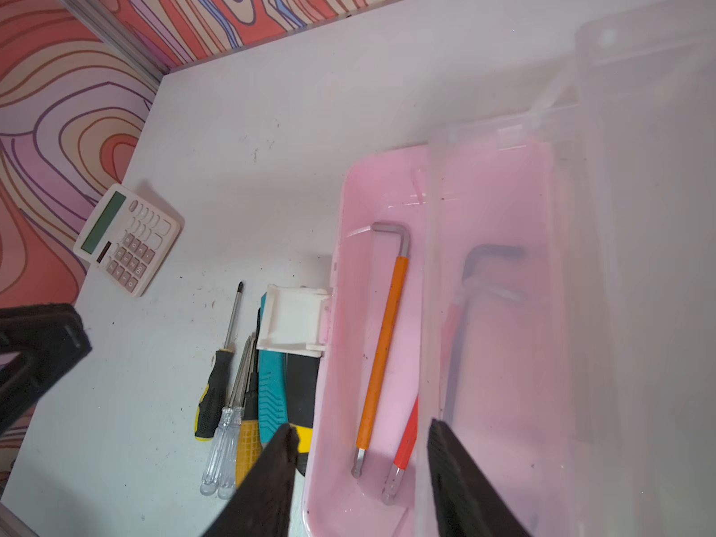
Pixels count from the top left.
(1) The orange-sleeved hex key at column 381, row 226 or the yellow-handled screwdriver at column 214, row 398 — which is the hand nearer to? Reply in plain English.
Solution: It's the orange-sleeved hex key that's closer.
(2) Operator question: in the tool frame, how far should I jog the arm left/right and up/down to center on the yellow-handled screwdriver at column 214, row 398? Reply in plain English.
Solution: Shift 14.4 cm to the left and 16.5 cm down.
